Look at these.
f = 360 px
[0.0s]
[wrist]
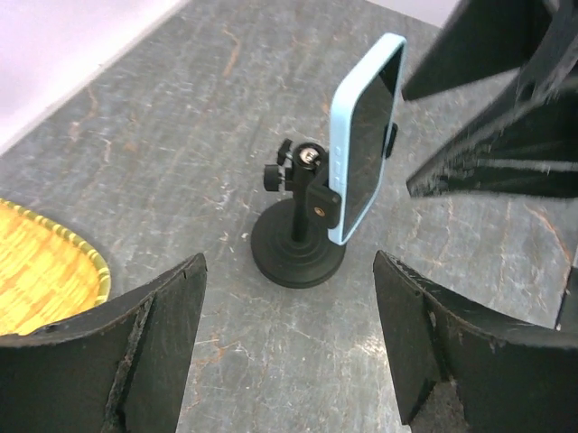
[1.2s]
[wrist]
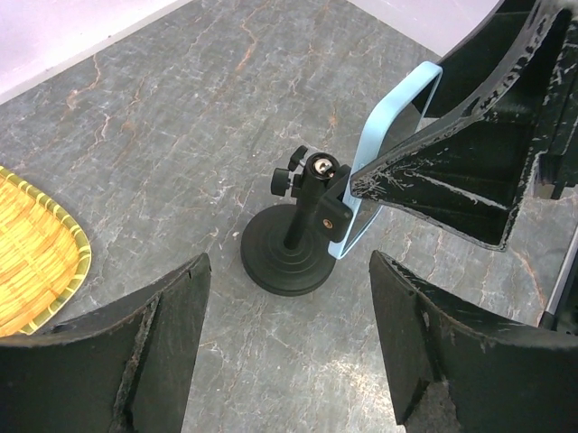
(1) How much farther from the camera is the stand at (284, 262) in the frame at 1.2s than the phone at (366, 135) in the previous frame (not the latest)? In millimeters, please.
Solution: 174 mm
